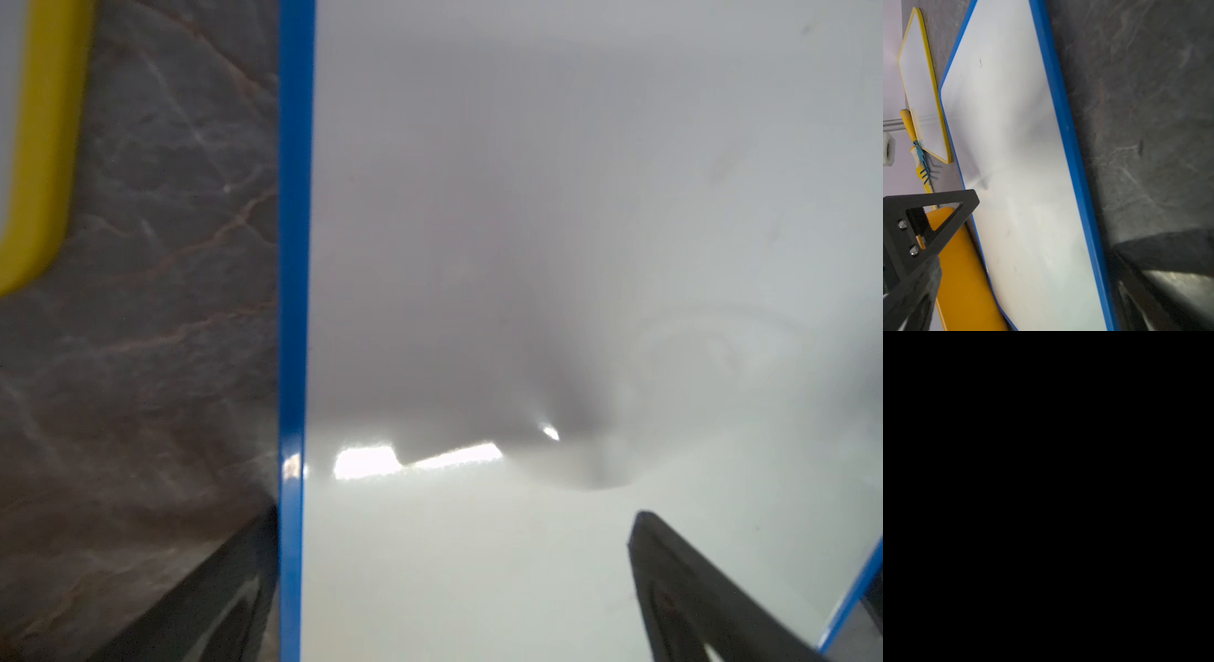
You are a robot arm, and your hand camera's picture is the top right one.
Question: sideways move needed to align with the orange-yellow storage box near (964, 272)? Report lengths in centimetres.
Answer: Something like 8.7 centimetres to the left.

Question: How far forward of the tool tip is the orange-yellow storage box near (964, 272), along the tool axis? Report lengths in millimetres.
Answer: The orange-yellow storage box near (964, 272) is 113 millimetres ahead.

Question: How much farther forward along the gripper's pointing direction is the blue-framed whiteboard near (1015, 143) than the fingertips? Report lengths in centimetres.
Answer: 6.6 centimetres in the pointing direction.

